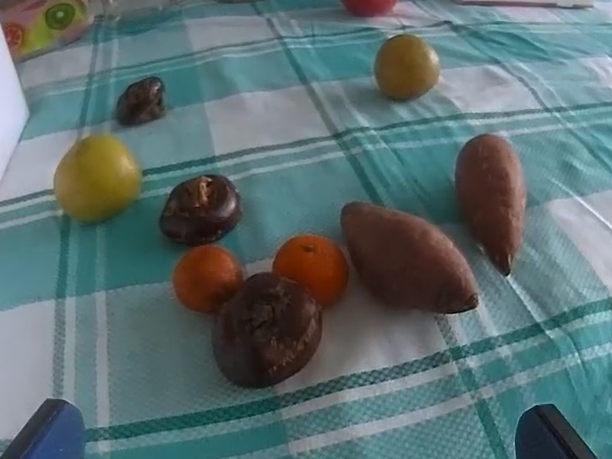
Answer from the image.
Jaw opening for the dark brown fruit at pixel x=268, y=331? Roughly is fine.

50 mm

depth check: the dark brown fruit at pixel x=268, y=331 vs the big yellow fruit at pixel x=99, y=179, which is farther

The big yellow fruit

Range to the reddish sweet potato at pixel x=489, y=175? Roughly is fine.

260 mm

